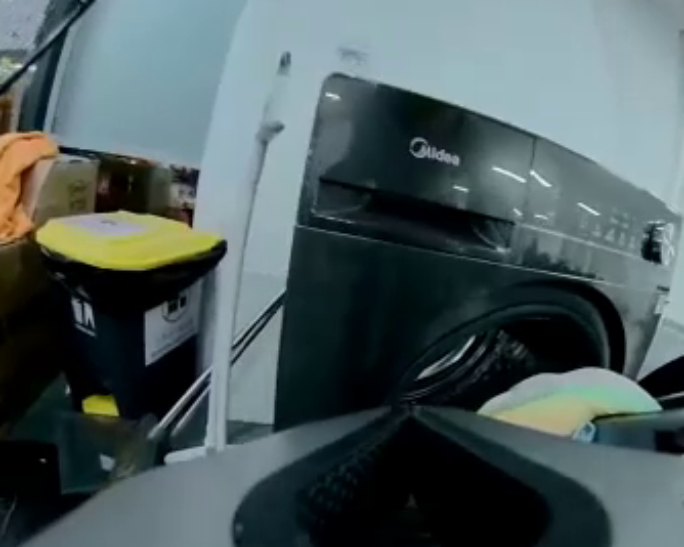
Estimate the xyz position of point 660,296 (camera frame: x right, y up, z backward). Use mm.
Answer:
(494, -45, -331)

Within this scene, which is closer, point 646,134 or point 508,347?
point 508,347

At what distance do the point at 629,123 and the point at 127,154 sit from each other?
2.337 m

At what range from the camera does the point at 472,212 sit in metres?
0.257

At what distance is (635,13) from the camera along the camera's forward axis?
84.1cm

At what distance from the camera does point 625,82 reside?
3.115 ft

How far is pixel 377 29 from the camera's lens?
0.839 m

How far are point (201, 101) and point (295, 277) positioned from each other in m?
1.252

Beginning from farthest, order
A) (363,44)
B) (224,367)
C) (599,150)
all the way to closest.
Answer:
(599,150) > (363,44) > (224,367)

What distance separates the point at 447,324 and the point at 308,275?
0.462 feet

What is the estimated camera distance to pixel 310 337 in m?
0.283

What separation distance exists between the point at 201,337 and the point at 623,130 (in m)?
1.999

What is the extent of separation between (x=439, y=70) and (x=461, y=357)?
0.951 m

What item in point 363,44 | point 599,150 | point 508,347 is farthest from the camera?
point 599,150

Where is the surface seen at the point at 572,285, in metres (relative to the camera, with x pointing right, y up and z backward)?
(0.260, -0.018, -0.292)

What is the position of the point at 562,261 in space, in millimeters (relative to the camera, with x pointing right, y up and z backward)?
(231, 11, -274)

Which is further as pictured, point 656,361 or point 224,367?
point 656,361

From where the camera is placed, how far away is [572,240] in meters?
0.270

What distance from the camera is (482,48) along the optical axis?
2.872 ft

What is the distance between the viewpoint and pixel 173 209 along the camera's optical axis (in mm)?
1533

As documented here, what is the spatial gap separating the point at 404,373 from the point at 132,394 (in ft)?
2.569

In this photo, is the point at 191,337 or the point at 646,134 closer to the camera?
the point at 191,337

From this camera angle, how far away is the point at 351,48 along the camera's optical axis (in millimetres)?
851
